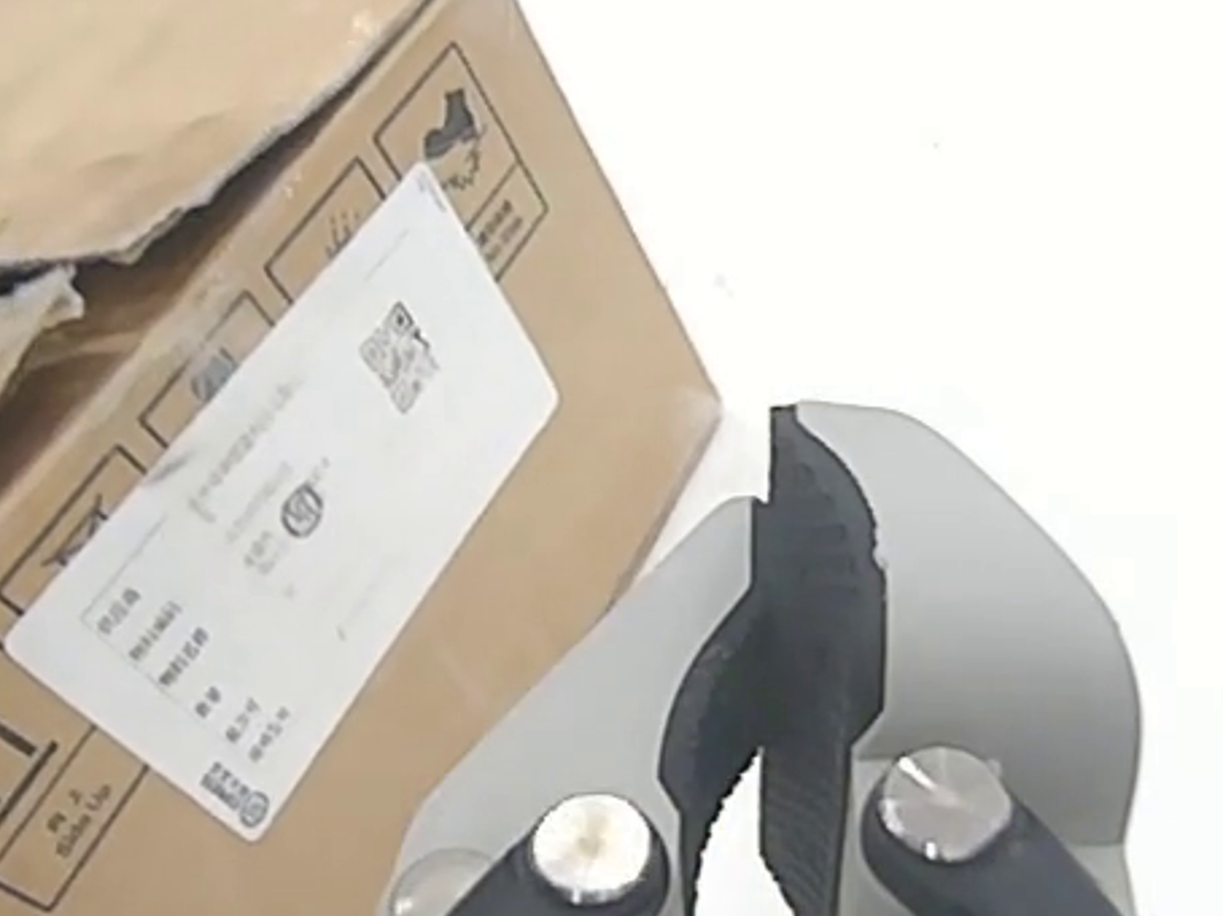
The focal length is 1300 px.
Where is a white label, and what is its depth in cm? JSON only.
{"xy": [251, 583], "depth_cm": 24.5}
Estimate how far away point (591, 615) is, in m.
0.341
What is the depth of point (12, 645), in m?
0.207
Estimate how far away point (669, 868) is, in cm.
8.6
